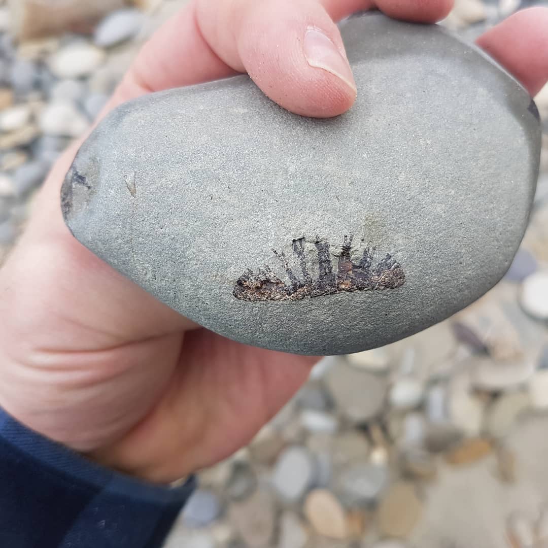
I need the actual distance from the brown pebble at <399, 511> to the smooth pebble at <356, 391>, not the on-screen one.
About 8.0 centimeters apart.

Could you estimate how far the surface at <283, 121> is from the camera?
About 34.2 centimeters from the camera.

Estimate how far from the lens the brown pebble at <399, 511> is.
51.3 centimeters.

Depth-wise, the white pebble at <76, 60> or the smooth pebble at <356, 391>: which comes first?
Looks like the smooth pebble.

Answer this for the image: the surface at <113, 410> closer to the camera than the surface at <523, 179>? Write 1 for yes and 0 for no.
0

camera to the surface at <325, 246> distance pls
Depth: 32.8 centimeters.

